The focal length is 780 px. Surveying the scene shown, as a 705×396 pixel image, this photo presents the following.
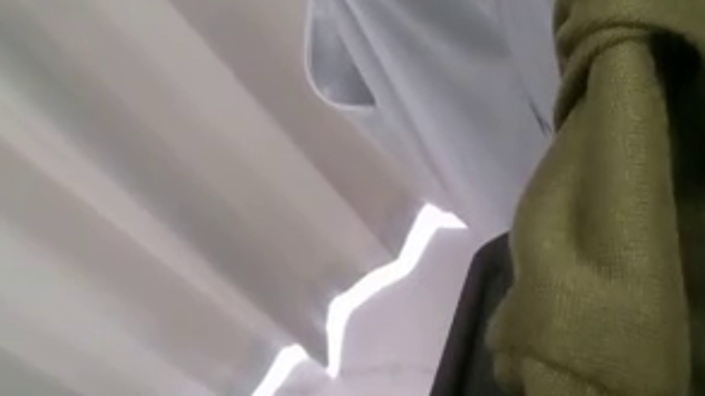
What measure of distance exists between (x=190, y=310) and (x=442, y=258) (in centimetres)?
46.8

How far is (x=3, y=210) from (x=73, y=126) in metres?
0.149

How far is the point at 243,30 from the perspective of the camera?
1203 millimetres

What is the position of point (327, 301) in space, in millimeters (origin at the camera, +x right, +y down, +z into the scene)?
(-42, 196, 1491)

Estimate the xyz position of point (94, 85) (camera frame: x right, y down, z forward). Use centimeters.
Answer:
(-33.8, -14.8, 112.8)

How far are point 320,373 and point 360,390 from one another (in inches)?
3.85

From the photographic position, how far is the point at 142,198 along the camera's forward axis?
1.226 m

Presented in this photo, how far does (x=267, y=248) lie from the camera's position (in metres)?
1.386

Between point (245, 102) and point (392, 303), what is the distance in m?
0.477

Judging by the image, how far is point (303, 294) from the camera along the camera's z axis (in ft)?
4.770

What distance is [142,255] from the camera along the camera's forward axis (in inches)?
50.10

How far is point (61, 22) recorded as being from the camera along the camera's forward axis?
3.529ft

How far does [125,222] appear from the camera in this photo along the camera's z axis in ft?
4.047

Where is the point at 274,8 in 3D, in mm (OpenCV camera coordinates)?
(-107, -277, 1213)

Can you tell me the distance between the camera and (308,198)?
1.383 metres

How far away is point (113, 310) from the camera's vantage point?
1.290m

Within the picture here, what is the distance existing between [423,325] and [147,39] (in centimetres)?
66.3
